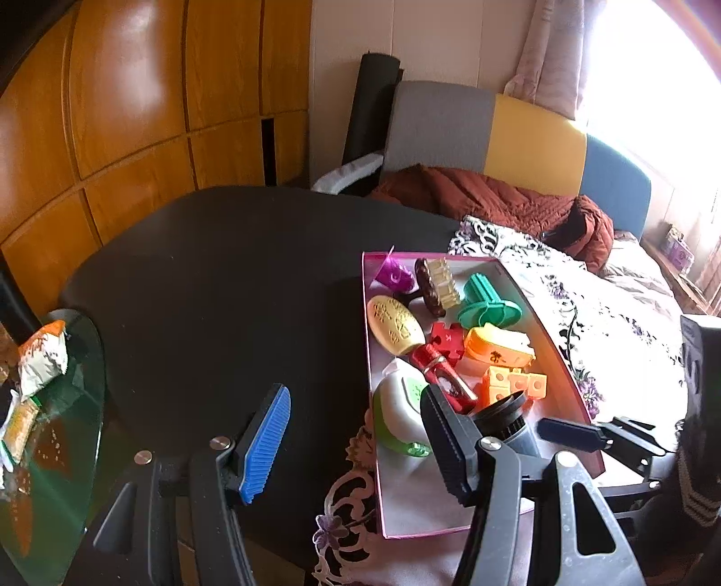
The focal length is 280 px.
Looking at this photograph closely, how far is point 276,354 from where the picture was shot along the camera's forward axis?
0.25 meters

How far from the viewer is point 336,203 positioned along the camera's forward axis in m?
0.52

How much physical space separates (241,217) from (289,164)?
855 millimetres

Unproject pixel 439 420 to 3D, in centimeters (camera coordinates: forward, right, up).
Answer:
(9.1, 3.1, -3.8)

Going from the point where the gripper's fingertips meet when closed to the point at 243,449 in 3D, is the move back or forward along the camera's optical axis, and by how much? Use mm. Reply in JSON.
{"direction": "back", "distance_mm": 59}

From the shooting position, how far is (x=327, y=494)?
16.1cm

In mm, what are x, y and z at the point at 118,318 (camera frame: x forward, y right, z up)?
(282, -327, -4)

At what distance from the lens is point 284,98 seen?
3.028 ft

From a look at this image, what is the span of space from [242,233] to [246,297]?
0.578 ft

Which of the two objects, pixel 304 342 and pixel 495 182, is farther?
pixel 495 182

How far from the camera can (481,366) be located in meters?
0.24

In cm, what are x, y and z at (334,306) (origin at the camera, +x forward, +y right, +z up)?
(30.4, -2.2, 0.9)

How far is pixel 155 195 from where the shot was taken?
60.6 centimetres

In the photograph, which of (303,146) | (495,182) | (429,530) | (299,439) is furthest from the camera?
(303,146)

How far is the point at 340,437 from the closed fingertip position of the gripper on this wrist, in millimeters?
89

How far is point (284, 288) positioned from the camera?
1.064ft

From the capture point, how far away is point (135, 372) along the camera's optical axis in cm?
22.8

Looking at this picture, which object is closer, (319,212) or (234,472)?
(234,472)

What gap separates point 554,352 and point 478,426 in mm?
147

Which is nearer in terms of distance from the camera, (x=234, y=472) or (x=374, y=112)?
(x=234, y=472)

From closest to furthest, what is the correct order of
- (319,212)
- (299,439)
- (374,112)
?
(299,439) < (319,212) < (374,112)

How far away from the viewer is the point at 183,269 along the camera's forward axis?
35.7cm

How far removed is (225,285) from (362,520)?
1.001ft

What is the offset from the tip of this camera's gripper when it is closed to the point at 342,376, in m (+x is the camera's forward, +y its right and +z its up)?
(0.108, -0.010, -0.018)

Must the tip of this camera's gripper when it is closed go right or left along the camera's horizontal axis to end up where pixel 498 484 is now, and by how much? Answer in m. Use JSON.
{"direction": "right", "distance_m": 0.038}

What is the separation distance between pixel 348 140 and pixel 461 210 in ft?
2.21

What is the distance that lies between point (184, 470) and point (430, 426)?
0.09 meters
